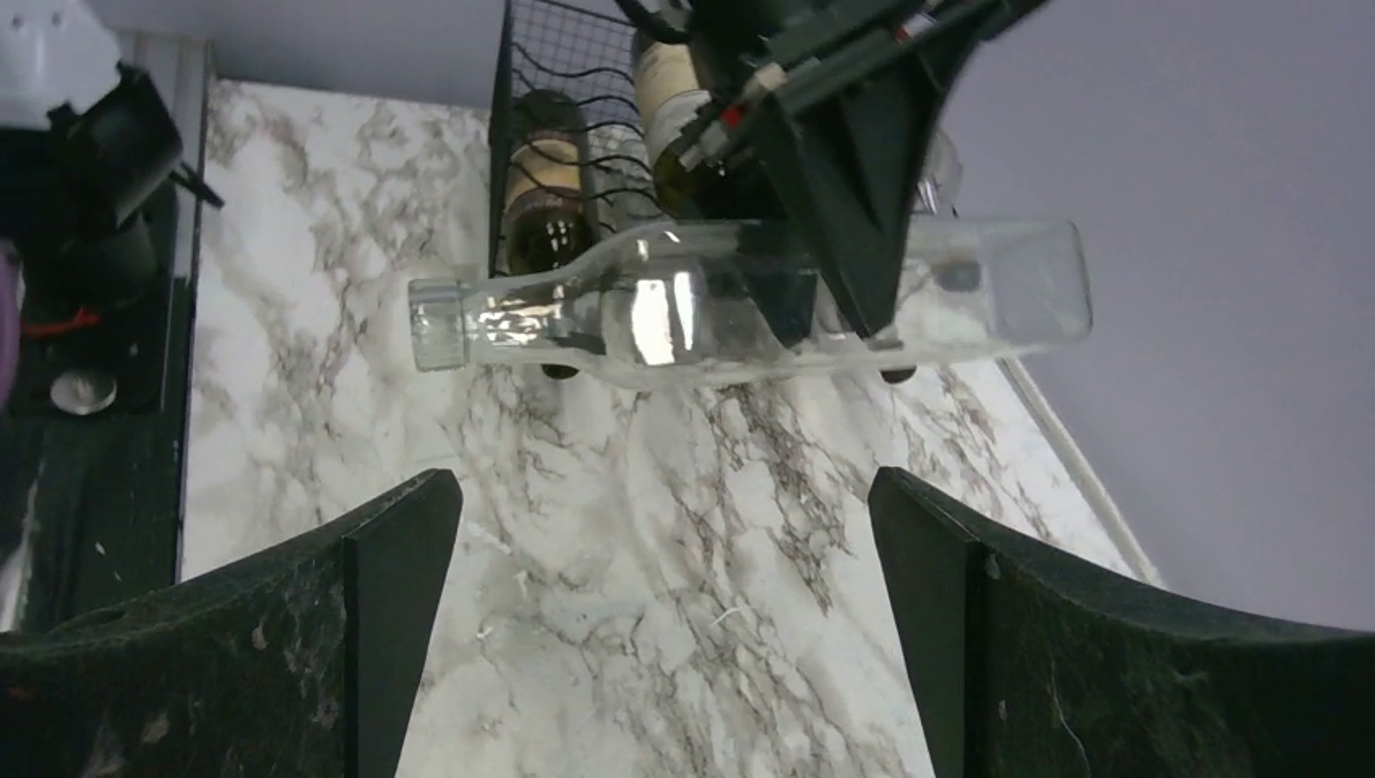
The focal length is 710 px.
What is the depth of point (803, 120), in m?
0.22
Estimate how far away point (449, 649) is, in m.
0.39
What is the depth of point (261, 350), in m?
0.46
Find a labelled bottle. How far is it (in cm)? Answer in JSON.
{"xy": [552, 227], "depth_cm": 51.9}
